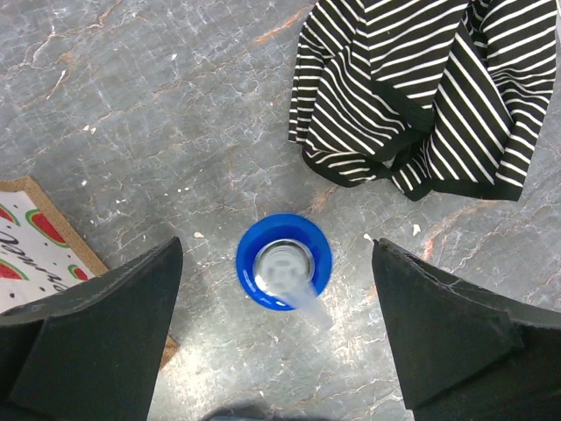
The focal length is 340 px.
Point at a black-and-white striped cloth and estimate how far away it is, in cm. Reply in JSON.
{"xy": [421, 88], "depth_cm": 23.8}
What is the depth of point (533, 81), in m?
0.24
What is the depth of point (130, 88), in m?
0.33
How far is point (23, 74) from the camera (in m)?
0.33
